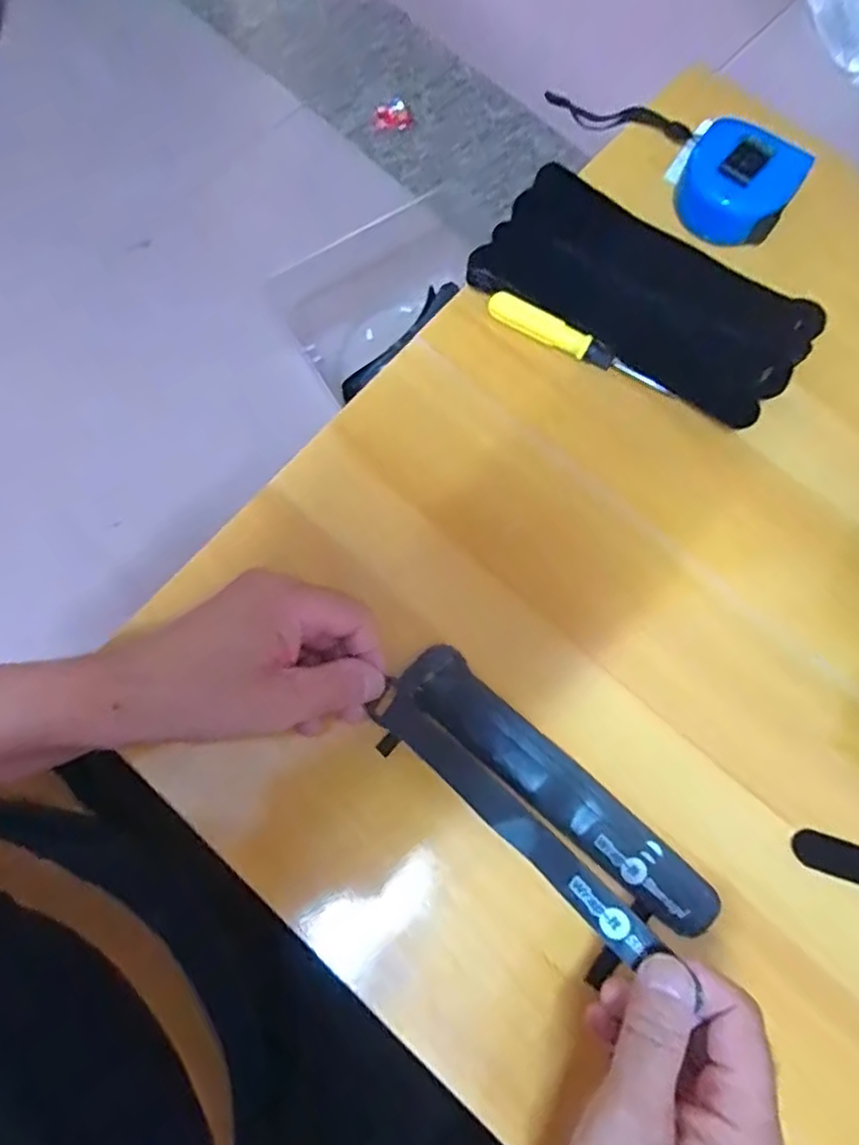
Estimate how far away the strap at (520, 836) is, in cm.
32.9
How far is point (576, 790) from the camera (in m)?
0.35
